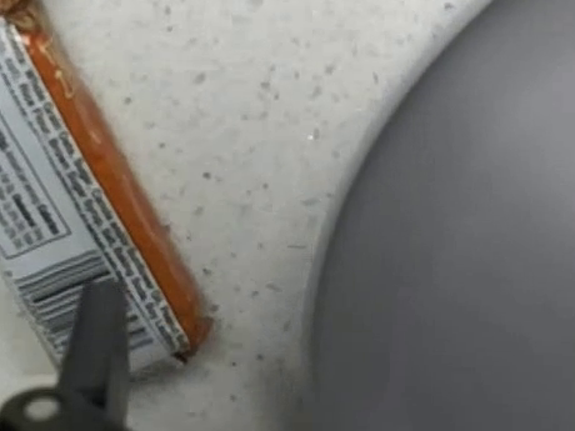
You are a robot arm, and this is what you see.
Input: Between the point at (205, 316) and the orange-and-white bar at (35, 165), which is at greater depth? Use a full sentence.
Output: As for the point at (205, 316) and the orange-and-white bar at (35, 165), the farther away is the point at (205, 316).
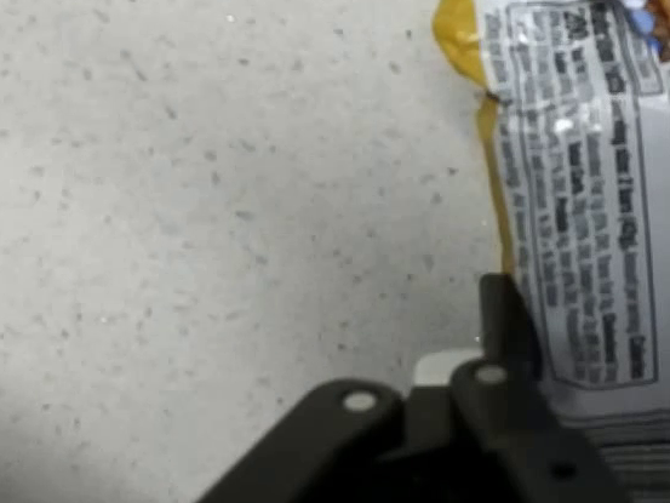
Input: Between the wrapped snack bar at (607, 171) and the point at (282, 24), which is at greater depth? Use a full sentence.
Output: As for the wrapped snack bar at (607, 171) and the point at (282, 24), the farther away is the point at (282, 24).
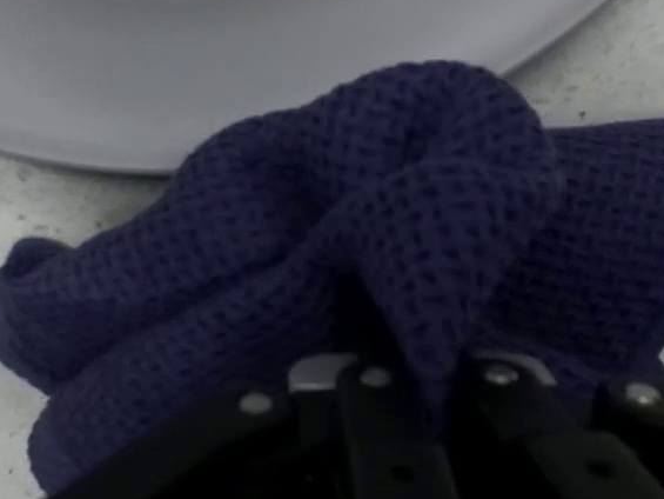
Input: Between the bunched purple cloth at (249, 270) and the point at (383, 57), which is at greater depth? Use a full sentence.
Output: As for the bunched purple cloth at (249, 270) and the point at (383, 57), the farther away is the point at (383, 57).
